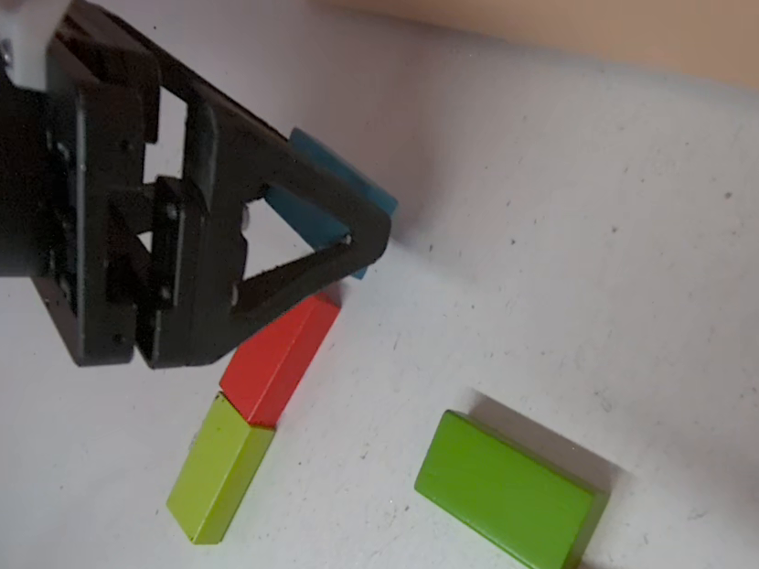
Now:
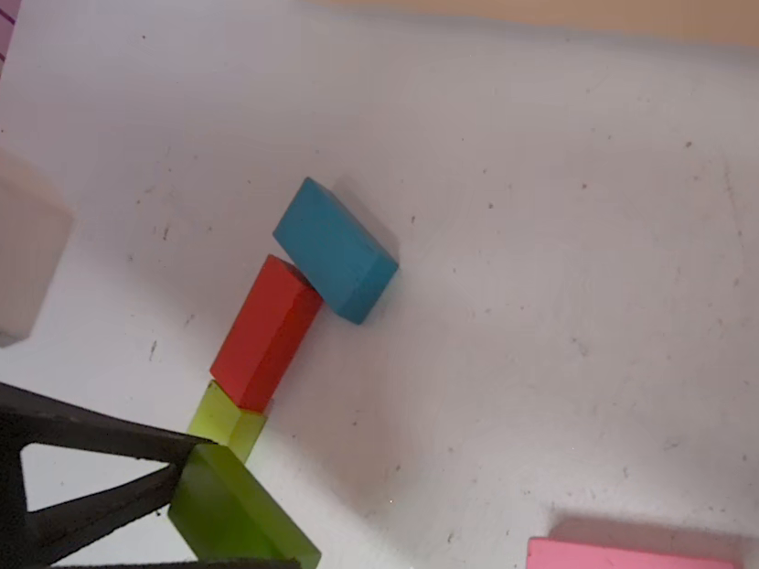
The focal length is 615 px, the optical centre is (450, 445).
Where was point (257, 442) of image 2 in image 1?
[262, 463]
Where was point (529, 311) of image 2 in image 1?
[551, 357]
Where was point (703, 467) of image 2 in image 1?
[729, 541]
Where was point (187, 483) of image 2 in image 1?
moved
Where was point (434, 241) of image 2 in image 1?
[453, 273]
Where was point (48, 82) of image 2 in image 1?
hidden
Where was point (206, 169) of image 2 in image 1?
hidden
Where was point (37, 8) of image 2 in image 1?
out of view
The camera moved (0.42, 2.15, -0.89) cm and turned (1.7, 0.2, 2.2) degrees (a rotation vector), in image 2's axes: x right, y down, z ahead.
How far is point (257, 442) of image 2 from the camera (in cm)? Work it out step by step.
Match in image 1: (262, 463)
Lens distortion: small
With the camera's turn undone = (262, 463) rotated by (-1.7, -0.2, -2.2) degrees = (261, 489)
Disparity in y = 489 − 442 = 47 px
Pixels from centre = 489 − 445 = 44 px
Depth = (focal length × move down − pixels from centre × move ahead) / disparity = (615 × 2.15 − 44 × (-0.89)) / 47 = (1322.25 − (-39.16)) / 47 = 1361.41 / 47 = 29.0 cm
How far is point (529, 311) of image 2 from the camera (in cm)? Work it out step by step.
Match in image 1: (551, 357)
Lens distortion: small, but non-square pixels can throw off triangulation
Estimated depth ≈ 21.9 cm
